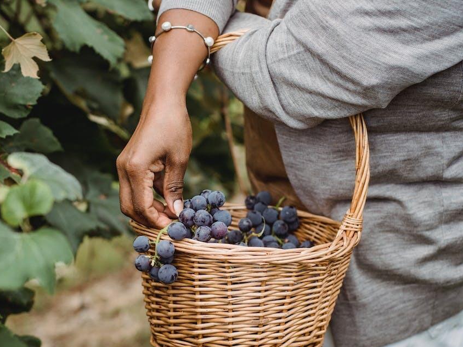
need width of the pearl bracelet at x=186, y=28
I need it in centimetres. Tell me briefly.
Width-wise, the pearl bracelet at x=186, y=28 comes in at 7.1 centimetres.

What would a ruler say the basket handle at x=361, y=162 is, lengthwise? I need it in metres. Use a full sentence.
The real-world length of the basket handle at x=361, y=162 comes to approximately 0.283 metres.

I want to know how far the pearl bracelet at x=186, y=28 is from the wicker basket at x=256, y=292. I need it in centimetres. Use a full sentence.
The actual distance between the pearl bracelet at x=186, y=28 and the wicker basket at x=256, y=292 is close to 36.0 centimetres.

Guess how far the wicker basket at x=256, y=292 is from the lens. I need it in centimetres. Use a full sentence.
In this image, the depth of the wicker basket at x=256, y=292 is roughly 93.3 centimetres.

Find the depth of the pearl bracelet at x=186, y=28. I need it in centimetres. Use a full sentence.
Relative to the camera, the pearl bracelet at x=186, y=28 sits at a depth of 103.1 centimetres.

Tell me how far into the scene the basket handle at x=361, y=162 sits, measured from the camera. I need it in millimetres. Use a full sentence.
The distance between the lens and the basket handle at x=361, y=162 is 962 millimetres.

